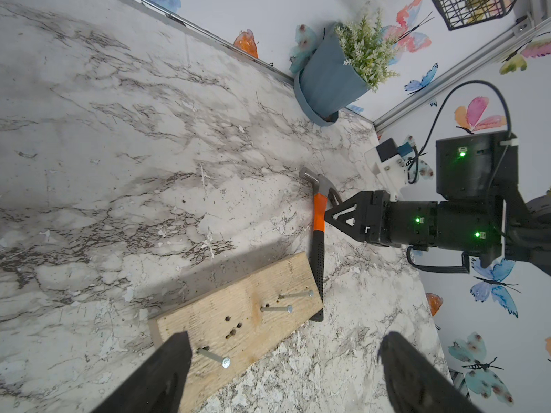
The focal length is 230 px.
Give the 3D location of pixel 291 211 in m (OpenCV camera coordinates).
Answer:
(0.029, 0.009, 0.403)

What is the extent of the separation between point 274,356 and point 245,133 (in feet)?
1.035

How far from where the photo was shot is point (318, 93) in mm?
477

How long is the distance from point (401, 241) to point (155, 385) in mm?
290

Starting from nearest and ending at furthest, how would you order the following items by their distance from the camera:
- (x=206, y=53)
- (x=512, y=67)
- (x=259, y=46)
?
(x=206, y=53), (x=259, y=46), (x=512, y=67)

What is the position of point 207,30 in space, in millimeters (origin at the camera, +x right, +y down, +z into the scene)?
(-123, -301, 433)

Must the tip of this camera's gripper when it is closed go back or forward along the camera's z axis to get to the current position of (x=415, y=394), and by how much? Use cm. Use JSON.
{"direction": "back", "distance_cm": 2.4}

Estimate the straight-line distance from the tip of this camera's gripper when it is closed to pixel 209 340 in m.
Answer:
0.165

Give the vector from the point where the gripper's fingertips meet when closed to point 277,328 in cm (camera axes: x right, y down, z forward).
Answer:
(0.0, 8.4, 17.9)

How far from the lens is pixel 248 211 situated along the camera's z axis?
348 mm

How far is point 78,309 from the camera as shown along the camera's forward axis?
20.7 centimetres

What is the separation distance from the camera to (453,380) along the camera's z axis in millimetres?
617

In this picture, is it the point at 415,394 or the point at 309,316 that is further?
the point at 309,316

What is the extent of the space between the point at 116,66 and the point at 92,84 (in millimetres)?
39

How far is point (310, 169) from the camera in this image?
47.1cm

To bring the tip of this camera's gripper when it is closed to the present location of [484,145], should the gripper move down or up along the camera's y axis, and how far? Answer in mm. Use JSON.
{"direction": "up", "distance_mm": 104}

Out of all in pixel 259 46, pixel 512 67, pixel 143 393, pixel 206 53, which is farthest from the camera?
pixel 512 67

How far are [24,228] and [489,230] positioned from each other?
0.424 meters

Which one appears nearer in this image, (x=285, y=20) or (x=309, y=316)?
(x=309, y=316)

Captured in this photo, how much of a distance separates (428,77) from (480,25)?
135 mm

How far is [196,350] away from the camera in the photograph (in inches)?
8.59

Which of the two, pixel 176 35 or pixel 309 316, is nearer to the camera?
pixel 309 316

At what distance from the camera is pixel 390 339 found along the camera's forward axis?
8.7cm

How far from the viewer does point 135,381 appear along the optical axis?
68 millimetres

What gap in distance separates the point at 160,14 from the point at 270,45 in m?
0.213

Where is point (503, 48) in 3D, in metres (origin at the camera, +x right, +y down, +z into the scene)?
(0.548, -0.354, 0.546)

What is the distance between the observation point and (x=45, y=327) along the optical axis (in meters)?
0.192
